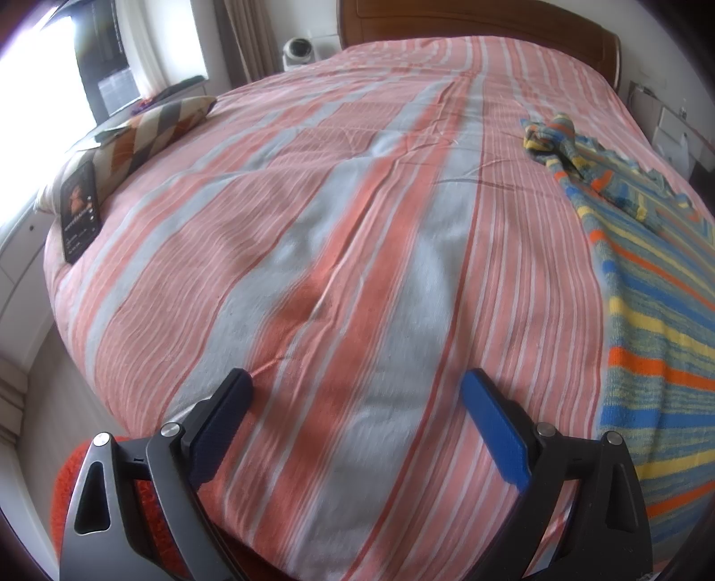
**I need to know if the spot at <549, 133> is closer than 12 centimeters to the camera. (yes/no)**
No.

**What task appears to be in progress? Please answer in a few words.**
Possibly tidying or making a bed.

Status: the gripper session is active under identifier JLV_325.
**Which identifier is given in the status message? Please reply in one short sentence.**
The identifier is JLV_325.

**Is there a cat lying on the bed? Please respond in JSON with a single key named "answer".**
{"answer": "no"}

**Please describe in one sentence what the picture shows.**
A two-fingered gripper faces a bed with a pink and grey striped sheet, on which lie a multicoloured striped cloth, a pillow and a dark phone-like object.

